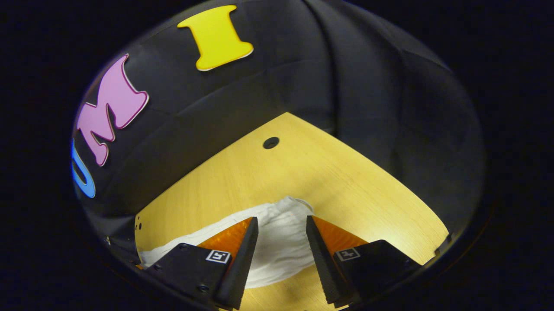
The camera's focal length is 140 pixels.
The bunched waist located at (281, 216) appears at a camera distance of 21.4 centimetres.
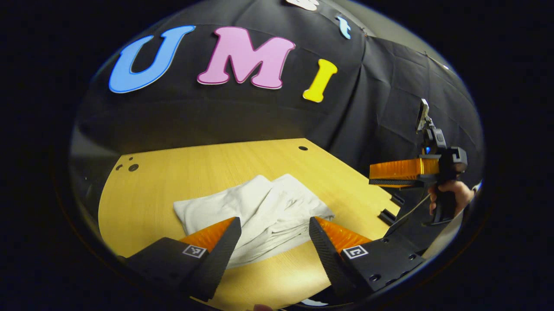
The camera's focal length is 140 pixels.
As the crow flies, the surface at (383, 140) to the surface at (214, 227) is 103.2 centimetres.
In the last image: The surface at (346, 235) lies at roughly 8.8 centimetres from the camera.
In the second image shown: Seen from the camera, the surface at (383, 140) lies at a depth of 73.6 centimetres.
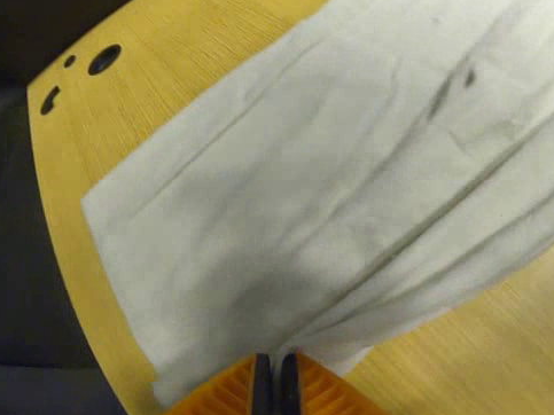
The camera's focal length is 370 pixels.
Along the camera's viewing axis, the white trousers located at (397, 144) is 22.2 centimetres out.
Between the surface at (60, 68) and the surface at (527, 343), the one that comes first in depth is the surface at (527, 343).
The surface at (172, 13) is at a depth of 40.6 centimetres.
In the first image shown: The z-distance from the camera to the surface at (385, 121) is 38.4 centimetres.
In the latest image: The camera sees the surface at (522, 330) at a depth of 15.7 centimetres.
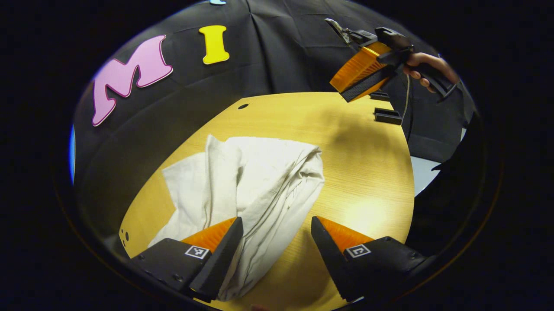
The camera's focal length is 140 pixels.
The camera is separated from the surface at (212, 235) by 9.1 centimetres.
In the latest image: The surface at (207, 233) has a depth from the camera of 9.2 centimetres.
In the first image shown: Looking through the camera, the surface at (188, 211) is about 29.9 centimetres away.
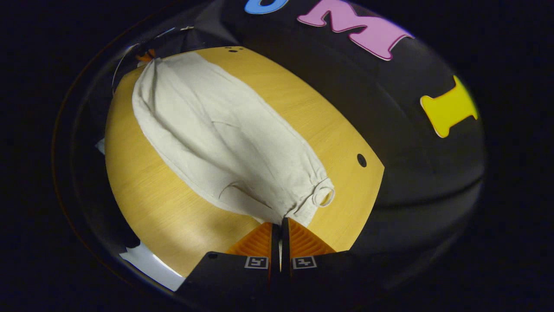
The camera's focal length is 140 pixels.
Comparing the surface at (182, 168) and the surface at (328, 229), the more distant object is the surface at (328, 229).
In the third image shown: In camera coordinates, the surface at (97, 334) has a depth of 24.8 centimetres.
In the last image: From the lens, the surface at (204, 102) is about 25.2 centimetres away.
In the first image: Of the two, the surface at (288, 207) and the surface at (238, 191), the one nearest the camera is the surface at (288, 207).
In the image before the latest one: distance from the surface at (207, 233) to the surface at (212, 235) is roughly 0.6 centimetres
